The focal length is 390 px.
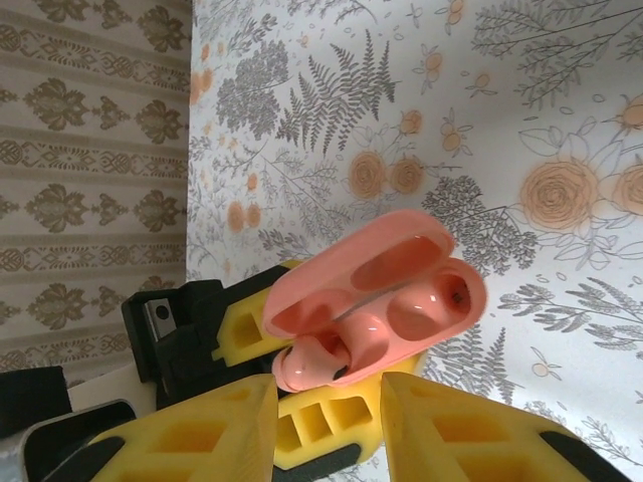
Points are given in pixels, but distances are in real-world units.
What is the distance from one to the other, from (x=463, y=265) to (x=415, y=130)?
0.681 feet

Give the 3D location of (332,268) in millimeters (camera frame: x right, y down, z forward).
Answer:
(2, 7, 105)

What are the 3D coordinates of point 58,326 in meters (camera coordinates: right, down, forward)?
(-0.386, 0.125, 0.564)

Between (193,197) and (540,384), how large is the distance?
0.497 meters

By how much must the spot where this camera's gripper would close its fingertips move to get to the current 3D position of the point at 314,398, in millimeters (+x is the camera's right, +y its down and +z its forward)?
(-4, 14, 30)

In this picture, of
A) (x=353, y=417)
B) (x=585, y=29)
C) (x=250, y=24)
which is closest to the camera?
(x=353, y=417)

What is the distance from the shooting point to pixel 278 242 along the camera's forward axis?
42.4 cm

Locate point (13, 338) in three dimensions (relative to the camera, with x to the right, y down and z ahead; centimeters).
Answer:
(-42.5, 13.4, 53.0)

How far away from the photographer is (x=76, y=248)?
22.39 inches

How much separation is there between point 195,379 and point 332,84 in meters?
0.296

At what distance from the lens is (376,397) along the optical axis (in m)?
0.121

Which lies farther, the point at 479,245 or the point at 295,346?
the point at 479,245

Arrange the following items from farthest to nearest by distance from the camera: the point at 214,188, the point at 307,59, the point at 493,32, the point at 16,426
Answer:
the point at 214,188, the point at 307,59, the point at 493,32, the point at 16,426

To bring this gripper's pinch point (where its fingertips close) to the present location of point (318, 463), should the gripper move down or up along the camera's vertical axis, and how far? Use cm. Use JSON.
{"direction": "down", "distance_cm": 3.4}

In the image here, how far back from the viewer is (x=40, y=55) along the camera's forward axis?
20.24 inches

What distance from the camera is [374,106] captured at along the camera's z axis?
0.322 m

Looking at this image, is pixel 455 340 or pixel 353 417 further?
pixel 455 340

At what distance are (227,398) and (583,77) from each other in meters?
0.243

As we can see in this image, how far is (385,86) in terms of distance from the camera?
31.2 cm

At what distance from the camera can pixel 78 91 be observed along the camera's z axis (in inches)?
21.54

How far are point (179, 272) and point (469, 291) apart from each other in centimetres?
63.9

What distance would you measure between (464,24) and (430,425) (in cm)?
27.5

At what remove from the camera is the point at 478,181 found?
258mm

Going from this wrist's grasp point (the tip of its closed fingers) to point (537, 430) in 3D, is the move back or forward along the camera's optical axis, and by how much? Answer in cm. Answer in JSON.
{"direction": "back", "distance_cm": 3.0}

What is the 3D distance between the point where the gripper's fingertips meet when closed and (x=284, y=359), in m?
0.028

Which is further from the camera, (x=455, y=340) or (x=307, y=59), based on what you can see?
(x=307, y=59)

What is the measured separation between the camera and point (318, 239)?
37.6cm
